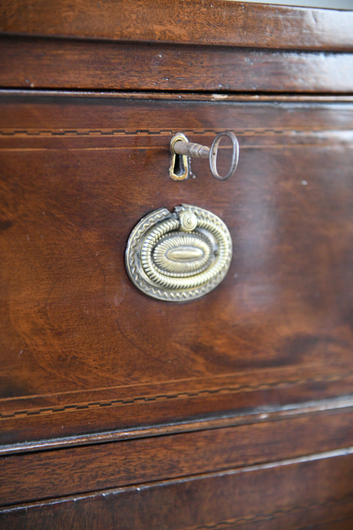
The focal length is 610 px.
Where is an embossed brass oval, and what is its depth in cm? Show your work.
Position in the image: (178, 253)
Edge pixels: (126, 268), (230, 238)
Apparent size = √((230 − 126)² + (268 − 238)²) = 108 px
Physical size ≈ 6.0 cm
Depth = focal length × physical size / apparent size = 610 × 6.0 / 108 = 33.9 cm
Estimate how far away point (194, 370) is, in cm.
35.8
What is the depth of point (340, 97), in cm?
35.8
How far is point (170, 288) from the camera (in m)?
0.341
